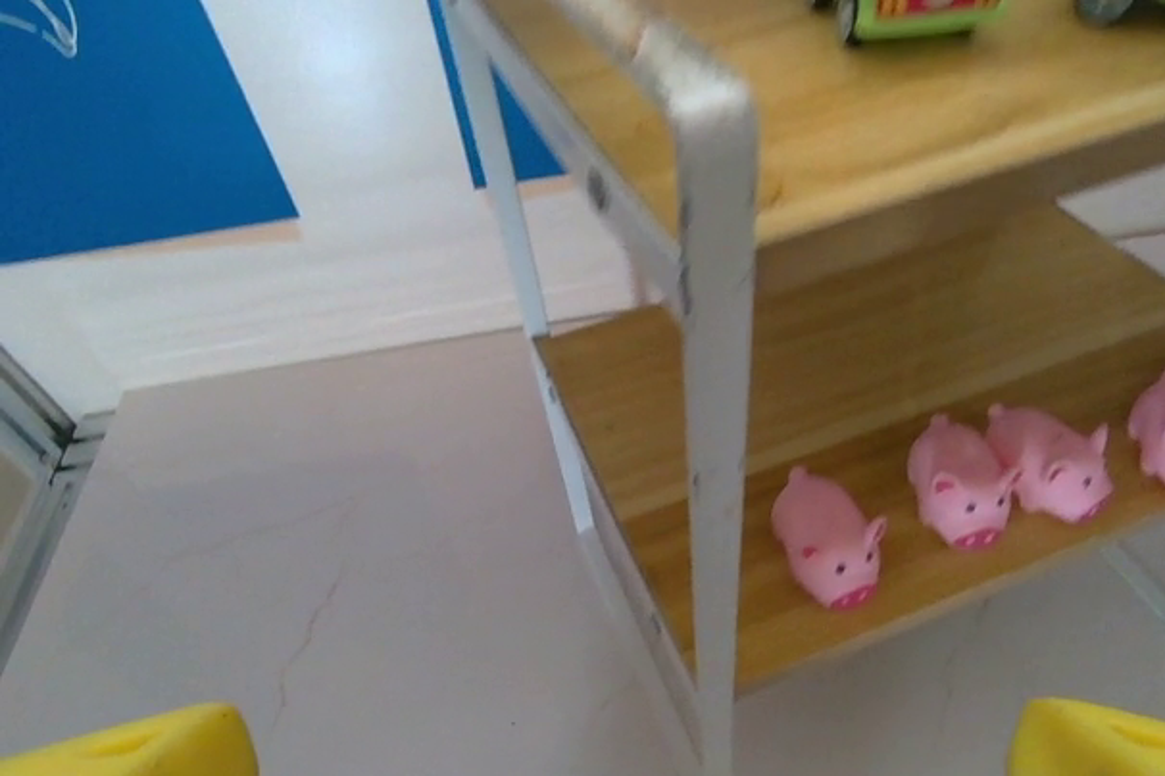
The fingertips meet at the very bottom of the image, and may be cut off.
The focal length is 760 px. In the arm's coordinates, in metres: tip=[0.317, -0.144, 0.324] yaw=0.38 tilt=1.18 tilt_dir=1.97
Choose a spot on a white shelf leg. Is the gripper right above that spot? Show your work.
White shelf leg: pixel (475, 77)
Going straight down, the gripper lands: below the picture
Offset right in the picture: about -0.052 m
Offset up in the picture: about 0.246 m
Picture right, in the arm's axes = (cos(yaw), sin(yaw)) = (cos(0.38), sin(0.38)) = (0.929, 0.371)
Picture up, in the arm's axes = (-sin(yaw), cos(yaw)) = (-0.371, 0.929)
Move = offset right * picture right + offset up * picture up = -0.052 * (0.929, 0.371) + 0.246 * (-0.371, 0.929) = (-0.140, 0.209) m
Target = tip + move = (0.317, -0.144) + (-0.140, 0.209) = (0.177, 0.065) m
Distance to move = sqrt((-0.140)^2 + 0.209^2) = 0.252 m
Lined up (within 0.02 m)? 0.252 >= 0.02, so no
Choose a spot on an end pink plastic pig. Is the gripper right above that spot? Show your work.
End pink plastic pig: pixel (821, 529)
Going straight down, the gripper lands: below the picture
Offset right in the picture: about 0.060 m
Offset up in the picture: about 0.117 m
Picture right, in the arm's axes = (cos(yaw), sin(yaw)) = (cos(0.38), sin(0.38)) = (0.929, 0.371)
Picture up, in the arm's axes = (-sin(yaw), cos(yaw)) = (-0.371, 0.929)
Move = offset right * picture right + offset up * picture up = 0.060 * (0.929, 0.371) + 0.117 * (-0.371, 0.929) = (0.012, 0.131) m
Target = tip + move = (0.317, -0.144) + (0.012, 0.131) = (0.329, -0.013) m
Distance to move = sqrt(0.012^2 + 0.131^2) = 0.132 m
Lined up (within 0.02 m)? 0.132 >= 0.02, so no
